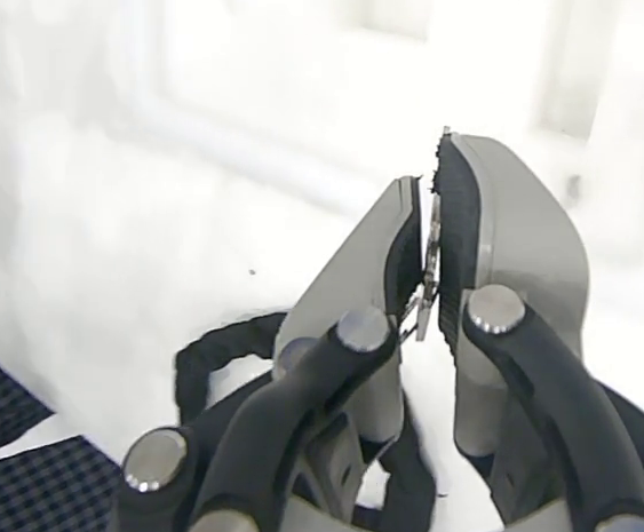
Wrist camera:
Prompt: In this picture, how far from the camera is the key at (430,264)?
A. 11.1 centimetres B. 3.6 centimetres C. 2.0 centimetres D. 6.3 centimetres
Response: A

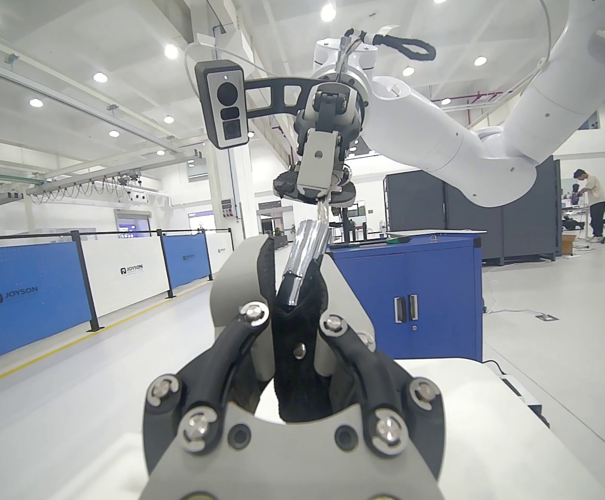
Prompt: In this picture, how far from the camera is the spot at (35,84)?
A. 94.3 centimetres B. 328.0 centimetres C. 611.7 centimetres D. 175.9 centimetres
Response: B

